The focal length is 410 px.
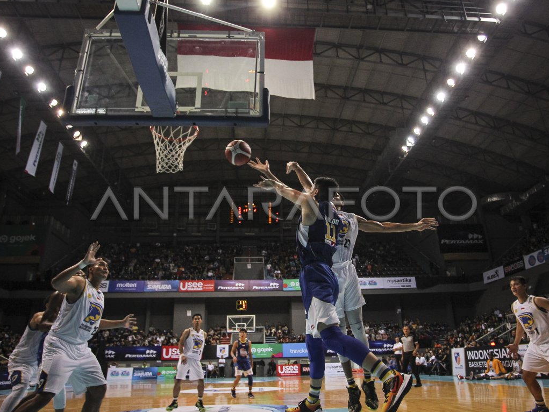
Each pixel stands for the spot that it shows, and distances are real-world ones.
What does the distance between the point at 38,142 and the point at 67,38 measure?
463 centimetres

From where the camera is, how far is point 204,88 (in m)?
7.31

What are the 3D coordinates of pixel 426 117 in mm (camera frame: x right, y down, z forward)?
(7450, -4345, 20069)

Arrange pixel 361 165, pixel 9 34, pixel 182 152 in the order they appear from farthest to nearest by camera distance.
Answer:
pixel 361 165, pixel 9 34, pixel 182 152

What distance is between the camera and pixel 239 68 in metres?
7.71

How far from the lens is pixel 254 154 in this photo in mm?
30535

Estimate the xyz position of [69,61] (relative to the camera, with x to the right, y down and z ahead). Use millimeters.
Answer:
(-9431, -6662, 19128)

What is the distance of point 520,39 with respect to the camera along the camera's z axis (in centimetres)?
1647

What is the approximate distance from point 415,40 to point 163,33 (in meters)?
14.4

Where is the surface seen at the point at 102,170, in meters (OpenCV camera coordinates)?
(-10.88, -2.23, 26.34)

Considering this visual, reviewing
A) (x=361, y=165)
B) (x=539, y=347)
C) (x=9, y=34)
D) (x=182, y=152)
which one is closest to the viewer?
(x=539, y=347)

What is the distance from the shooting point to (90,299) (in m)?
4.60

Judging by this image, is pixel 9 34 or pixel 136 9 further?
pixel 9 34

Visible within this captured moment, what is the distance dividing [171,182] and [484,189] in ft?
81.5

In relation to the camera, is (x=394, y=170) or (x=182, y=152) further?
(x=394, y=170)

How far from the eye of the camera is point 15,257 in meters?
29.0

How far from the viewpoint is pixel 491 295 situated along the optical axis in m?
28.1

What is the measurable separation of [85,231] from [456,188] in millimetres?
29319

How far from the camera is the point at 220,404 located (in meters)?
8.35

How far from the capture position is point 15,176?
28902mm

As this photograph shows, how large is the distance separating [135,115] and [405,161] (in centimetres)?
2040

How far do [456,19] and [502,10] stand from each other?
146 centimetres

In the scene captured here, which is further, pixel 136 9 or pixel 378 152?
pixel 378 152
